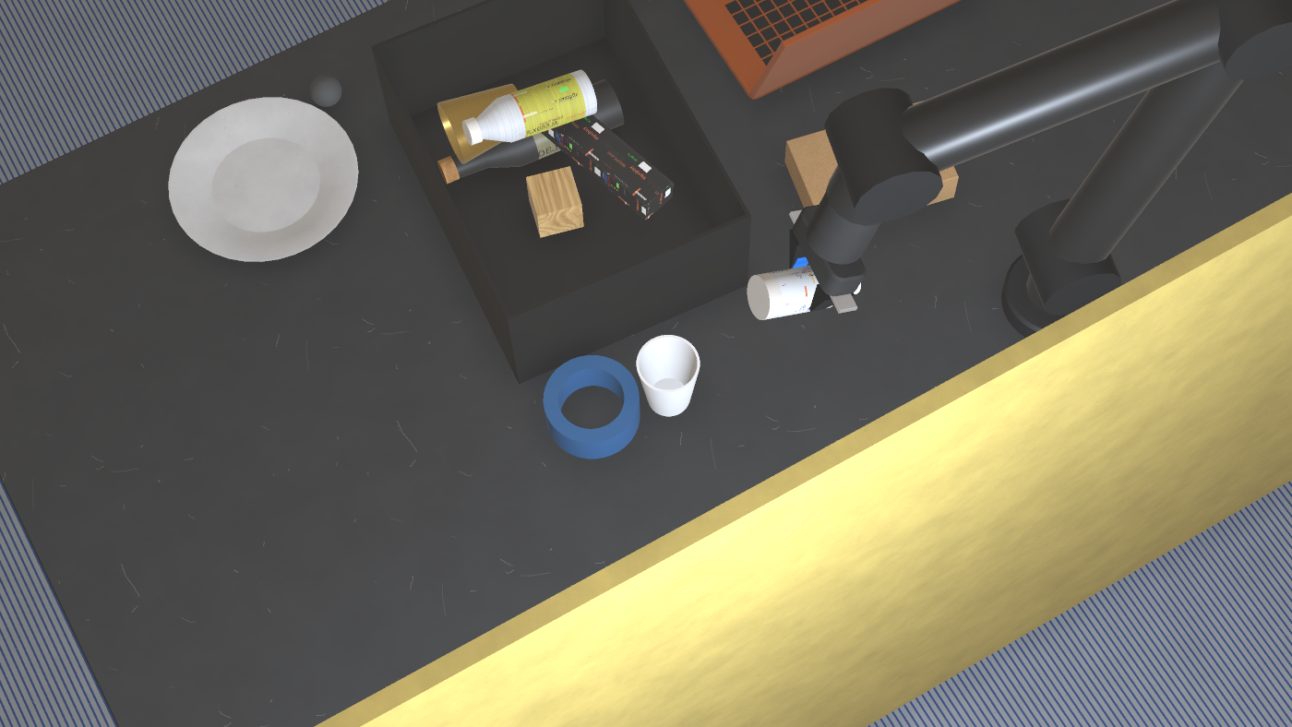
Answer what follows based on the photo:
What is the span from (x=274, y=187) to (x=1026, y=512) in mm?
991

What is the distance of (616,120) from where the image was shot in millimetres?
2542

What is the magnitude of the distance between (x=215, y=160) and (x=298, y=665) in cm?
66.4

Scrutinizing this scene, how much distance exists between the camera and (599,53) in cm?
262.6

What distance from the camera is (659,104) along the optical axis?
98.82 inches

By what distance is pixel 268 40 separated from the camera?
3453 mm

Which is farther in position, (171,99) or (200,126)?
(171,99)

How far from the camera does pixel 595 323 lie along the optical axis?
238.8 cm

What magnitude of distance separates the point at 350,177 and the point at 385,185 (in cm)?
4.5

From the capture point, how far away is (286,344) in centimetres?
246.3

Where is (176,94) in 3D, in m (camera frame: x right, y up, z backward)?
(-0.773, 0.443, -3.411)

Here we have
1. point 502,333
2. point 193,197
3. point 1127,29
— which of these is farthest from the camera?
point 193,197

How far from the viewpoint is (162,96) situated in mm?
3410

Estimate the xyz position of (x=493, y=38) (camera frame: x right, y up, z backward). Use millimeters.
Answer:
(-186, 397, -2528)

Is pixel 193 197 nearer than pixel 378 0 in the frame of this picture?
Yes

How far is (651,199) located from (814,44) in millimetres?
270

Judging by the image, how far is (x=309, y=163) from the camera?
256.4cm
